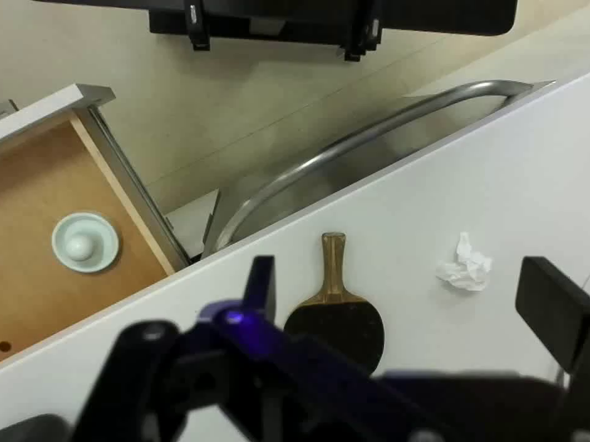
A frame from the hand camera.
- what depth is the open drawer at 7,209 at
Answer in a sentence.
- In camera coordinates, the open drawer at 7,209 has a depth of 715mm.
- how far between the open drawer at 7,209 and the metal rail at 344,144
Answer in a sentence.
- Measured in 3D, the distance from the open drawer at 7,209 to the metal rail at 344,144 is 537mm.
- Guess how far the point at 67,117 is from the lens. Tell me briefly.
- The depth of the point at 67,117 is 653mm.
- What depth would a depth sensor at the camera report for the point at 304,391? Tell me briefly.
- The point at 304,391 is at a depth of 84mm.
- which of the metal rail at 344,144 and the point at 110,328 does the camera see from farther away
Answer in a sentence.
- Between the metal rail at 344,144 and the point at 110,328, the greater distance from the camera belongs to the metal rail at 344,144.
